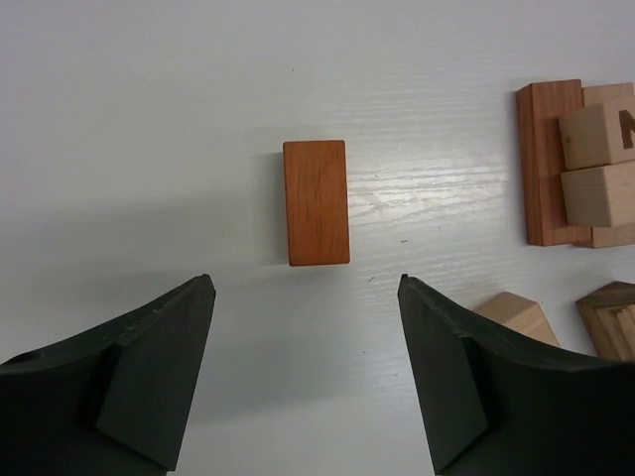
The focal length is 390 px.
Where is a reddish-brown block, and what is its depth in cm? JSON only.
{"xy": [316, 163], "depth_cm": 18.4}
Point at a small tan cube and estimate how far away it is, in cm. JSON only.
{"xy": [512, 311], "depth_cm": 20.2}
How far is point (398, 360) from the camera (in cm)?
22.2
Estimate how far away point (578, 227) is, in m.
0.21
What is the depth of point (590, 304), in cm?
22.0
